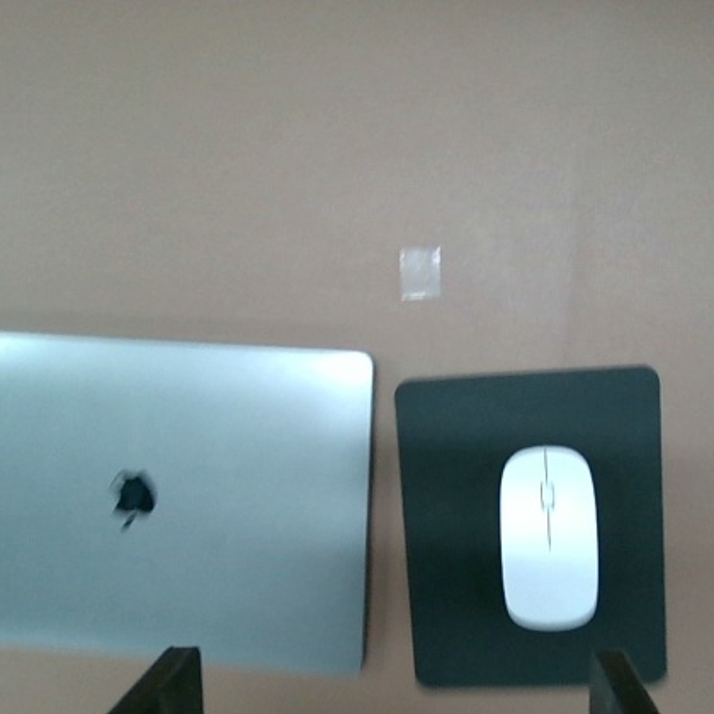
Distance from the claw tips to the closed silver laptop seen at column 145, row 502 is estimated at 12.5 inches.
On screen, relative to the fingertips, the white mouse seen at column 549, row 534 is higher.
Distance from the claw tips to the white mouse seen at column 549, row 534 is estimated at 10.2 inches.
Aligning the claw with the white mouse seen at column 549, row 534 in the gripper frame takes 3.1 inches to the right and 1.3 inches down.
